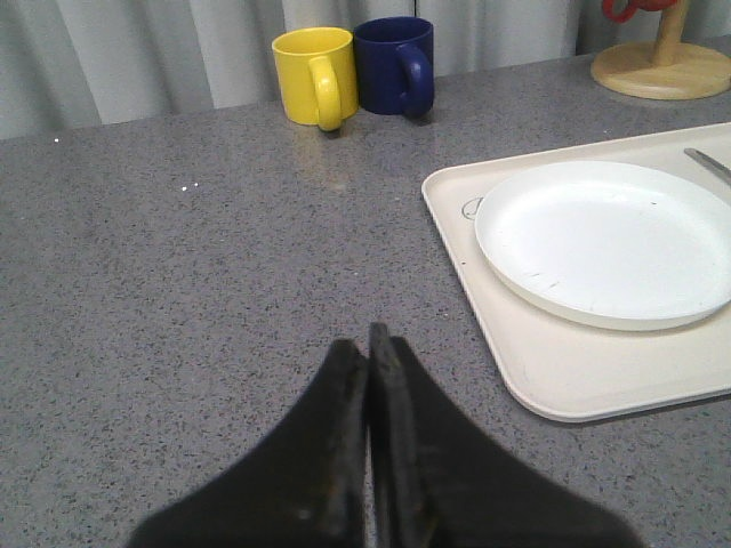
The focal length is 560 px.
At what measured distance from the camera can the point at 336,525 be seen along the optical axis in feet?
0.205

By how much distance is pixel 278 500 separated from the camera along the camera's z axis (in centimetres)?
6.3

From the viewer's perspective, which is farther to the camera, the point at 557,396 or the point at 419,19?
the point at 419,19

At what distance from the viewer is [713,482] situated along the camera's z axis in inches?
10.76

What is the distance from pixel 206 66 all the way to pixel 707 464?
61.5cm

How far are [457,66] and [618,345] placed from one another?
18.61 inches

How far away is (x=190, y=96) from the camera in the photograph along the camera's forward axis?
0.699 metres

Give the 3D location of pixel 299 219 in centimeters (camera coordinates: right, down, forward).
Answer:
(-5.8, -2.5, 48.2)

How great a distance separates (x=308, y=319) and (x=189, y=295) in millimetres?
98

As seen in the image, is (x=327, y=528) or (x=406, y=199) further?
(x=406, y=199)

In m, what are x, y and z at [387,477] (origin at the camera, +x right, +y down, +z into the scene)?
(0.003, 0.037, 0.090)

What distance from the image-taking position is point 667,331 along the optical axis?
13.69 inches

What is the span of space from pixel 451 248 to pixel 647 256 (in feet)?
0.448

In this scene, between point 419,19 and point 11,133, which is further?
point 11,133

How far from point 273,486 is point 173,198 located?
1.634 feet

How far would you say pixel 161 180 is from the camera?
55.8 centimetres

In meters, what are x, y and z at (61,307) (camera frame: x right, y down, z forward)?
(-0.226, 0.044, 0.419)

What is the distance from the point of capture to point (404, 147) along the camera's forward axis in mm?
566

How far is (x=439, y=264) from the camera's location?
0.419m

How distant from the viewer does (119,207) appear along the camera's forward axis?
1.718ft

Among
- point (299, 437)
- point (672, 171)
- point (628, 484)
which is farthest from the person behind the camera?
point (672, 171)

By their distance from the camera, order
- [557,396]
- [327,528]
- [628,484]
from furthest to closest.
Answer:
[557,396]
[628,484]
[327,528]

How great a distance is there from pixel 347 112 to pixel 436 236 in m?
0.243
